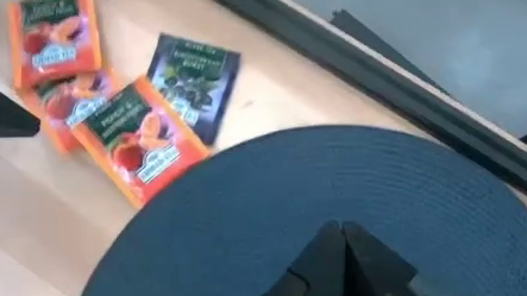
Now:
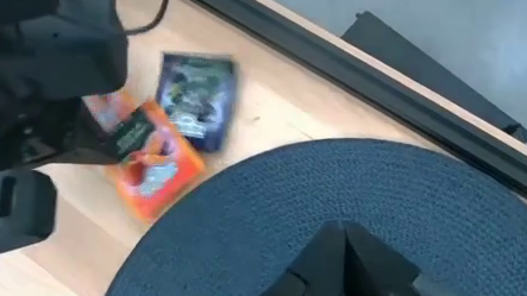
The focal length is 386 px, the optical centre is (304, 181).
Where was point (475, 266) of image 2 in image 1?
[466, 252]
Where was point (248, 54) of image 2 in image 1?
[247, 42]
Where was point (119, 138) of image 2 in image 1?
[105, 117]
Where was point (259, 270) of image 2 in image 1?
[254, 255]
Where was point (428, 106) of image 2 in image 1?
[422, 96]
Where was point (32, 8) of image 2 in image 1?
moved
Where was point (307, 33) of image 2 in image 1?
[304, 22]
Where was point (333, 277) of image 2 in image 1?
on the gripper
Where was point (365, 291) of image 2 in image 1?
on the gripper
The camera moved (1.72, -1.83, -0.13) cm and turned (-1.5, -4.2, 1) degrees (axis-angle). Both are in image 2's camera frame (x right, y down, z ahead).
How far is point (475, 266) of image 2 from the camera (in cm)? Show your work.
Match in image 1: (466, 252)
Lens distortion: small
With the camera's turn undone = (466, 252) rotated by (1.5, 4.2, -1) degrees = (501, 241)
Shift in x = 501 − 475 = 26 px
Pixels from centre = 501 − 304 = 197 px
Depth = (focal length × move right − pixels from centre × move ahead) / shift = (386 × 1.72 − 197 × (-0.13)) / 26 = (663.92 − (-25.61)) / 26 = 689.53 / 26 = 26.5 cm
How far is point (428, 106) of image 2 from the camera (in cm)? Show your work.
Match in image 1: (422, 96)
Lens distortion: small
With the camera's turn undone = (422, 96) rotated by (1.5, 4.2, -1) degrees = (453, 81)
Shift in x = 453 − 428 = 25 px
Pixels from centre = 453 − 304 = 149 px
Depth = (focal length × move right − pixels from centre × move ahead) / shift = (386 × 1.72 − 149 × (-0.13)) / 25 = (663.92 − (-19.37)) / 25 = 683.29 / 25 = 27.3 cm
